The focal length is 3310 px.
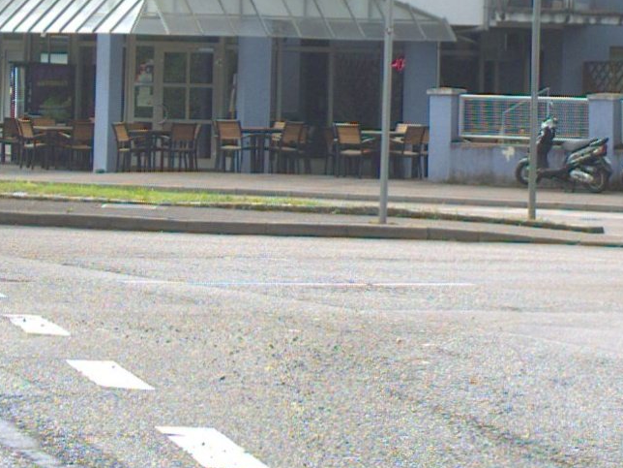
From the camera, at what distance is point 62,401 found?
49.1 ft

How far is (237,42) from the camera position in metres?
61.0

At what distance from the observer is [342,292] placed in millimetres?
23877

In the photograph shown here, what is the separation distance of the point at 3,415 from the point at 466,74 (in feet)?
149

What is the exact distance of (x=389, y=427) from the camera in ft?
47.2

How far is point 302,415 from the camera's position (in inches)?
580

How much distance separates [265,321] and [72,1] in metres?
39.2

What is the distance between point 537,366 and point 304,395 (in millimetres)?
2650

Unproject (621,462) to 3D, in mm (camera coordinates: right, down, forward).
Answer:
(1240, 907, 13441)

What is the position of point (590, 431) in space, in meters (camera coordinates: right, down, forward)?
(1.21, 0.85, 14.57)

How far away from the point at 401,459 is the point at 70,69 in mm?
50309

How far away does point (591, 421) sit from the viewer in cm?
1505

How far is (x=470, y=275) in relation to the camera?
2637cm

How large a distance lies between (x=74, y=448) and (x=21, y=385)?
2566 millimetres

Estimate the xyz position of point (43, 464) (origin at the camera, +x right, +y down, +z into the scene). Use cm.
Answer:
(-101, 86, 1249)

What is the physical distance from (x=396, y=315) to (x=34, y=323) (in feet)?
9.70

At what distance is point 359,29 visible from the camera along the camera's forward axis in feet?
198

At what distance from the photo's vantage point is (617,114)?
50771 mm
